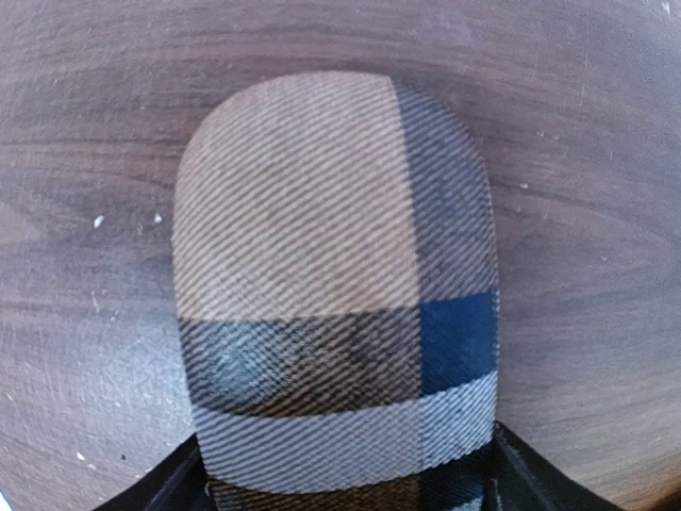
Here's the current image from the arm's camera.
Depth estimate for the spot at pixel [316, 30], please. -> ~8.7 cm.
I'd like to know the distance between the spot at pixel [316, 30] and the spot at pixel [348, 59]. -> ~1.3 cm.
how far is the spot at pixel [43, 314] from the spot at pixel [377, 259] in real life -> ~11.5 cm.
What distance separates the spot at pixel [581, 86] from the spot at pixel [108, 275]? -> ~15.6 cm.
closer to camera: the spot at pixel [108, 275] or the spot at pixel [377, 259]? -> The spot at pixel [377, 259].
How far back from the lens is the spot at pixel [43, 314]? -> ~9.2 cm.
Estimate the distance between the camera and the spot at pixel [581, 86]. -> ~8.8 cm.
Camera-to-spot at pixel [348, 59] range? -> ~8.7 cm.
